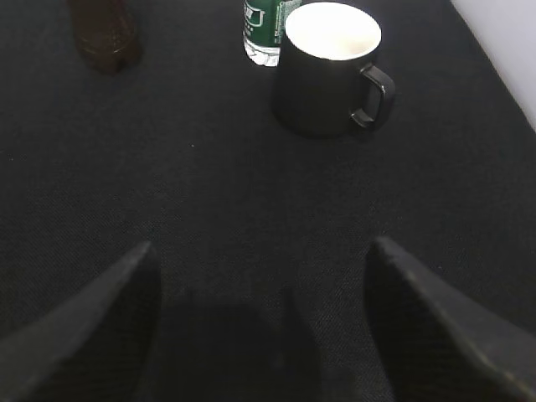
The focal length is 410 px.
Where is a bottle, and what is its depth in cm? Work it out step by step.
Pixel: (105, 31)
Edges: (74, 40), (136, 28)
Apparent size = √((136 - 74)² + (40 - 28)²) = 63 px
Actual size ≈ 5.4 cm
Distance = focal length · actual size / apparent size = 410 · 5.4 / 63 = 35.1 cm
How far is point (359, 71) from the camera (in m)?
0.300
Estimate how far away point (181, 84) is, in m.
0.371
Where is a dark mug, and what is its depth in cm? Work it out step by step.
Pixel: (327, 74)
Edges: (279, 62), (392, 80)
Apparent size = √((392 - 279)² + (80 - 62)²) = 114 px
Actual size ≈ 8.7 cm
Distance = focal length · actual size / apparent size = 410 · 8.7 / 114 = 31.3 cm
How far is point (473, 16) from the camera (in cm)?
44.5
